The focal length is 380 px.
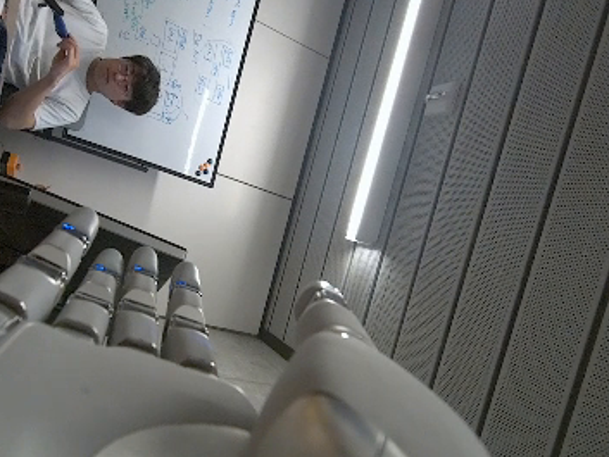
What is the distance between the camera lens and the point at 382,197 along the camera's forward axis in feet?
6.428

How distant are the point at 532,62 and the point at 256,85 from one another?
136.1 cm

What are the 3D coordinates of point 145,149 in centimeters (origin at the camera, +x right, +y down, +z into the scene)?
(-81.0, -38.0, 185.0)

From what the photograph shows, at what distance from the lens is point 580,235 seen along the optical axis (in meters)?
1.360

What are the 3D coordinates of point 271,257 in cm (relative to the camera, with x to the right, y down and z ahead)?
(-23.3, 18.3, 257.4)

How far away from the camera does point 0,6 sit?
627mm

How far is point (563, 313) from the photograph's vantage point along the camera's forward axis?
4.369 feet

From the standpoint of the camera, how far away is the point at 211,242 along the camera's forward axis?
2.325 metres

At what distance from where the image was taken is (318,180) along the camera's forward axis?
2468mm

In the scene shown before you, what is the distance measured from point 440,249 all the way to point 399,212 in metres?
0.275

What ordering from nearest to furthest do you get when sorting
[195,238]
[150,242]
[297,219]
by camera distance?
[150,242]
[195,238]
[297,219]

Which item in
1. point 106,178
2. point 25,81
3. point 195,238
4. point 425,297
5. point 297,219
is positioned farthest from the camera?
point 297,219

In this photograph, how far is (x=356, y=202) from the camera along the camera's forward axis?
1964 millimetres

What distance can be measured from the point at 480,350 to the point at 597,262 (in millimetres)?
403

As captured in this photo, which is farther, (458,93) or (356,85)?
(356,85)

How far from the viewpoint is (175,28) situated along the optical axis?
188.9 cm

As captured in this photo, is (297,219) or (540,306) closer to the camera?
(540,306)

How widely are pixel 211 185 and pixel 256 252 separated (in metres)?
0.603

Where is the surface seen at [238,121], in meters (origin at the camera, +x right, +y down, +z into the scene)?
(-0.416, -0.605, 2.365)

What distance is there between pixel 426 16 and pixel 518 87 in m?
0.581

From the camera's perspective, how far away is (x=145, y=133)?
1.845 m

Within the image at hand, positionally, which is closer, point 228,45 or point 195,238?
point 228,45

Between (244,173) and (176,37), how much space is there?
2.678 ft
